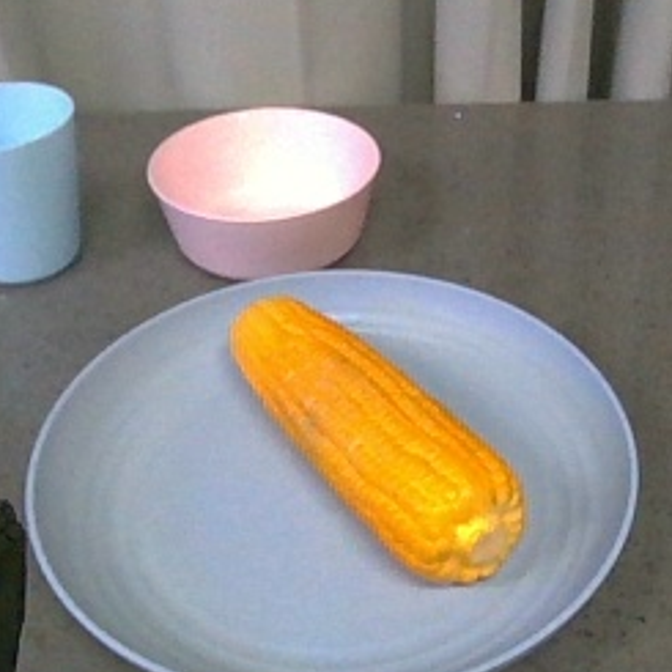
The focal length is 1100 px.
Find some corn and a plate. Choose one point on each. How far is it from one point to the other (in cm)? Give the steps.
Corn: at (396, 453), depth ≈ 38.0 cm
Plate: at (190, 536), depth ≈ 40.3 cm
Difference across the image ≈ 8.3 cm
Depth difference = 40.3 - 38.0 = 2.3 cm
Straight-line distance = √(difference across the image² + depth difference²) = √(8.3² + 2.3²) = 8.6 cm
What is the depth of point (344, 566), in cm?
39.0
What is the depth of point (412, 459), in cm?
37.6
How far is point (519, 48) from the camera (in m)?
0.71
